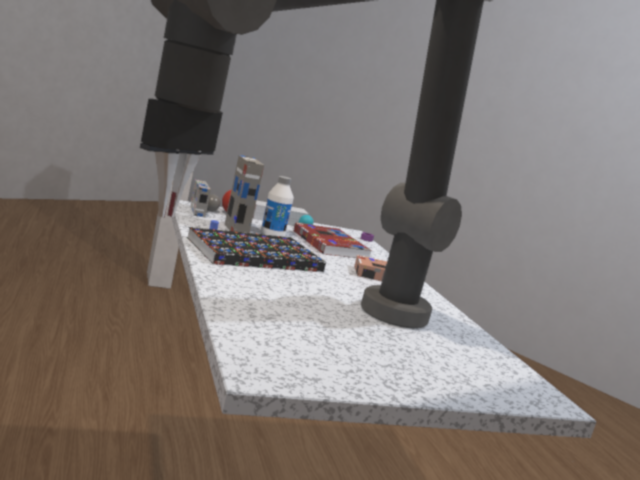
For this image, determine the depth of point 17,7.
Approximately 4161 mm.
Could you estimate how far the box at pixel 369,267 is from the camera?
Roughly 1407 mm.
Let me check the distance from the box at pixel 369,267 to point 202,38.
roughly 807 mm
